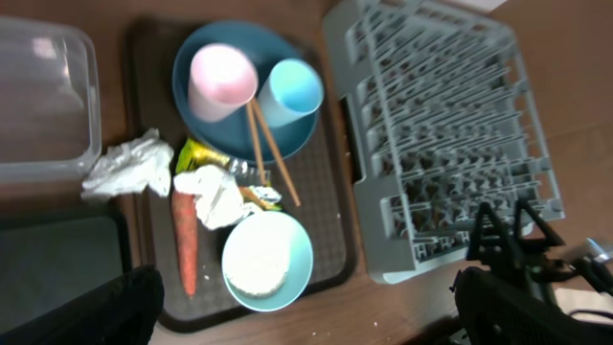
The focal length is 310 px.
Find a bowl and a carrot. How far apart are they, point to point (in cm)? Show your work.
Bowl: at (288, 231), depth ≈ 42.1 cm
Carrot: at (184, 207), depth ≈ 36.4 cm
Gap across the image ≈ 12.5 cm
Depth gap = 42.1 − 36.4 = 5.7 cm
Total distance = √(gap across the image² + depth gap²) = √(12.5² + 5.7²) = 13.7 cm
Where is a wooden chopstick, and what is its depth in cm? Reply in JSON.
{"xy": [290, 188], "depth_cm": 39.4}
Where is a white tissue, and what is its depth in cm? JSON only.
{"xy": [130, 169], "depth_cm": 33.3}
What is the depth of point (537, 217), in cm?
44.5
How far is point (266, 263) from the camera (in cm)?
41.6
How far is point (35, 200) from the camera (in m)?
0.320
